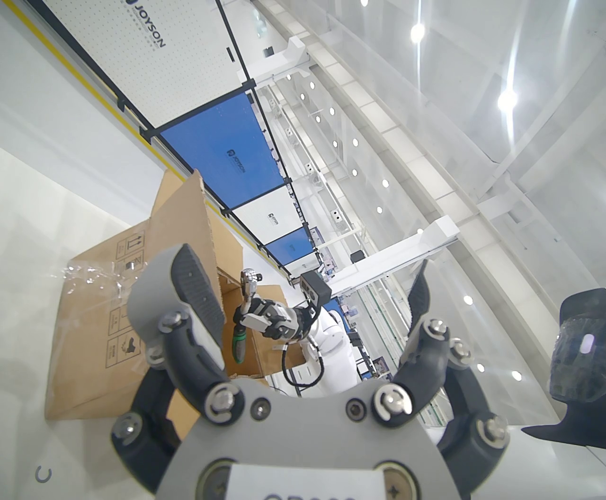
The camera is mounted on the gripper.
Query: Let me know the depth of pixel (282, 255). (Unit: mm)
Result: 5518
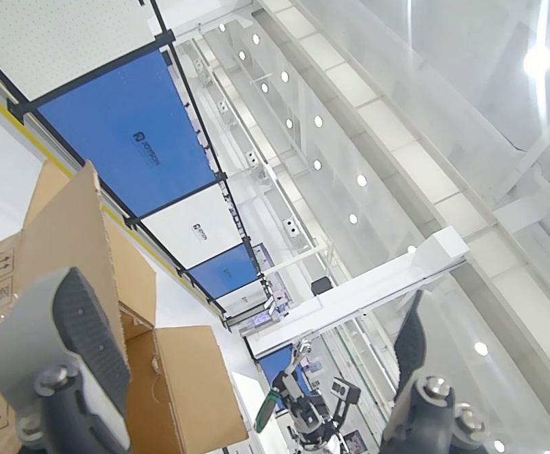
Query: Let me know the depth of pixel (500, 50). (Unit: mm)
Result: 3566
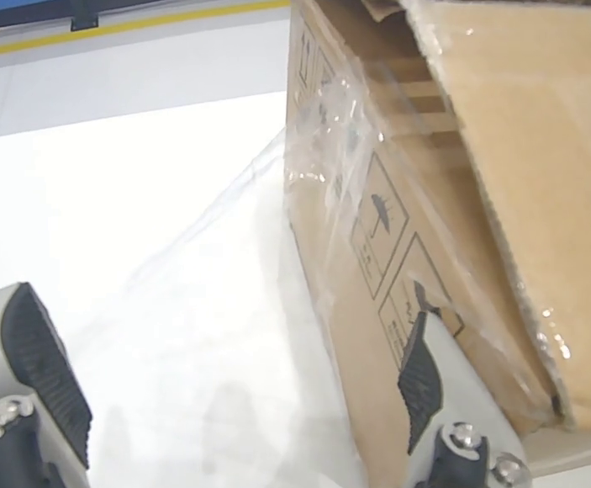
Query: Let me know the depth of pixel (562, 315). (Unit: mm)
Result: 98
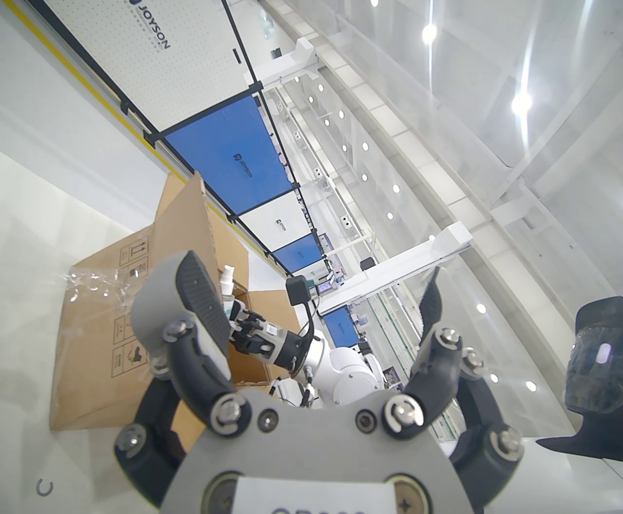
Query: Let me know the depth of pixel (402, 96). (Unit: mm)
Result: 4775
